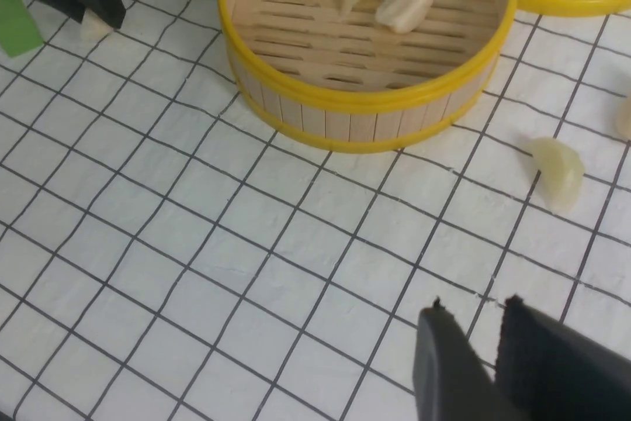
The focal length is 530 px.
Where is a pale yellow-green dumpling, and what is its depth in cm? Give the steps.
Pixel: (559, 164)
Opposite edges: (550, 138), (571, 207)
Span in the image = √((571 - 550)² + (207 - 138)²) = 72 px
Real span ≈ 5.2 cm
Depth = focal length · real span / span in the image = 530 · 5.2 / 72 = 38.3 cm
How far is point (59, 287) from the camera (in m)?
0.40
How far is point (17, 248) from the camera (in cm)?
41.6
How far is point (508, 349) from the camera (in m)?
0.10
